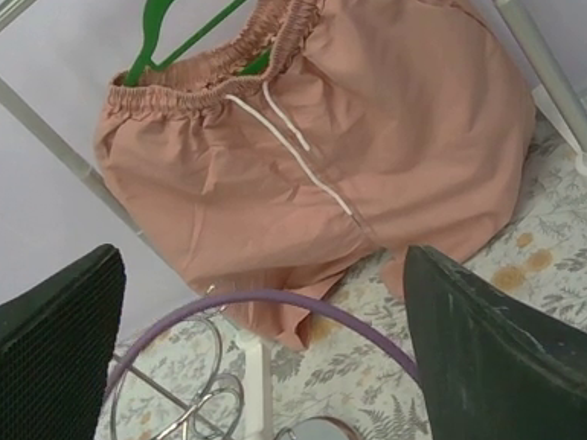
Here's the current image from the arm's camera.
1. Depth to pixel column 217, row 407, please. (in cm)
91.9 cm
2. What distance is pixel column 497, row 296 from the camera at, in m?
0.114 m
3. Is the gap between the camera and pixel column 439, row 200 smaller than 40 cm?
No
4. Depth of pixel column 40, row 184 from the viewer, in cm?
100.0 cm
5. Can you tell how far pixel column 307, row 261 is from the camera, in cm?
83.8 cm
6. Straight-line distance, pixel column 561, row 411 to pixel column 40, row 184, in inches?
40.1 in
